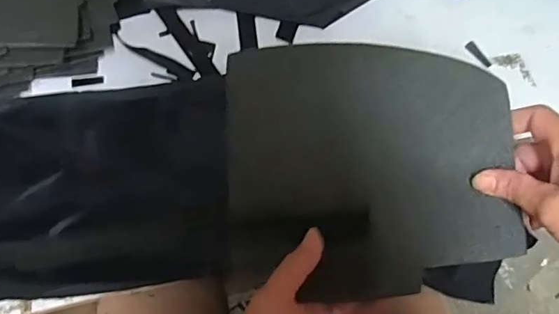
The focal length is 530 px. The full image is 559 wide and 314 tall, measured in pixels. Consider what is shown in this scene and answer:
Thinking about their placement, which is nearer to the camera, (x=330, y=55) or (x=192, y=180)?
(x=330, y=55)

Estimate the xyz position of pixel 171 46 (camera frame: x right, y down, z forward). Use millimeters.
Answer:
(-116, -118, 560)

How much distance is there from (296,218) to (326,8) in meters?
0.276

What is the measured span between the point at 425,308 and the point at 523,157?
21.2cm

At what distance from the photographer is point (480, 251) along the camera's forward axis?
0.386m

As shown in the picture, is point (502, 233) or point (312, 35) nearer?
point (502, 233)

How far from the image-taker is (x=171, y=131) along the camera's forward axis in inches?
20.03

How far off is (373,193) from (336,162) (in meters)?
0.037

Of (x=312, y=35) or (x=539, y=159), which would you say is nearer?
(x=539, y=159)

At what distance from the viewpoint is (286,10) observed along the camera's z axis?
576mm

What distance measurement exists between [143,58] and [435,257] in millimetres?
356

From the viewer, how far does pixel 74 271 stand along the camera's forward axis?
1.558 ft

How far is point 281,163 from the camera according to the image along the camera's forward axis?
1.356 feet

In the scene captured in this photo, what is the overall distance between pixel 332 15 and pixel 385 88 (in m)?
0.206

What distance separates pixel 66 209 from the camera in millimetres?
490

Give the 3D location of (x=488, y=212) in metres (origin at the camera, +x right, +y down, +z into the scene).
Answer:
(0.153, 0.040, 0.388)

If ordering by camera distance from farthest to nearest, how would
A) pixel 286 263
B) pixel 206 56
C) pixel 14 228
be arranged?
pixel 206 56
pixel 14 228
pixel 286 263

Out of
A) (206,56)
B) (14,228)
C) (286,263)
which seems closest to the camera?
(286,263)

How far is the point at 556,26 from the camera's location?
568 millimetres

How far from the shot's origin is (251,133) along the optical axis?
417 millimetres

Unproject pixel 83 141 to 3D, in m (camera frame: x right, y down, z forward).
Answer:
(-0.194, -0.015, 0.516)

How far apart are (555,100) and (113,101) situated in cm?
46.0

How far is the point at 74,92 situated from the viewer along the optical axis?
0.540 m
